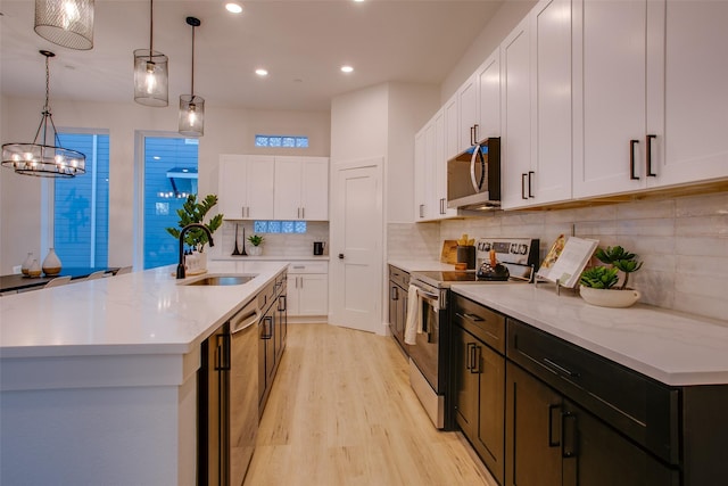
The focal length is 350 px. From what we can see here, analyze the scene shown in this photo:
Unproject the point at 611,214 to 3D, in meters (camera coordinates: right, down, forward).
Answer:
(1.24, -0.14, 1.76)

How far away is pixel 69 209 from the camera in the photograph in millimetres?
5387

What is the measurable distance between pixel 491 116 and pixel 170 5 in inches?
115

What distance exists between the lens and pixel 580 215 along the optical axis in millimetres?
1981

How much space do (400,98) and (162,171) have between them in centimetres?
392

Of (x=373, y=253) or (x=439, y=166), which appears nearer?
(x=439, y=166)

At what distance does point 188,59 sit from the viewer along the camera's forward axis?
13.1 feet

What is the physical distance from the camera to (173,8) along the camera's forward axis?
122 inches

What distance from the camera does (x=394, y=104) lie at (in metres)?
4.49

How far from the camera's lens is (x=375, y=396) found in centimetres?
268

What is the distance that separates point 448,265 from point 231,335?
2636 mm

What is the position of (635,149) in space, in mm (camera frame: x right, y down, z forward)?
(966, -332, 1253)

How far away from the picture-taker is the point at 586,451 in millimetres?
1035

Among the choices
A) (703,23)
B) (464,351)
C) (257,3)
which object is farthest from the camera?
(257,3)

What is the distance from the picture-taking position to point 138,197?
548cm

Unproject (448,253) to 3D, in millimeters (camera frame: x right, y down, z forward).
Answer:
(938, 113, 3893)

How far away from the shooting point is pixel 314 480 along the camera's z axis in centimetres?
175

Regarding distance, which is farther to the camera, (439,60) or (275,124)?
(275,124)

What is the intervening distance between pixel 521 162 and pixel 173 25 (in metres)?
3.44

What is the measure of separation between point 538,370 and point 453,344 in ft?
2.88

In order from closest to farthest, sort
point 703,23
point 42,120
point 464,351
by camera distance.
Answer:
point 703,23 < point 464,351 < point 42,120

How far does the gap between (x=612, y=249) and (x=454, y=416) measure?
130 centimetres

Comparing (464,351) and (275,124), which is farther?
(275,124)
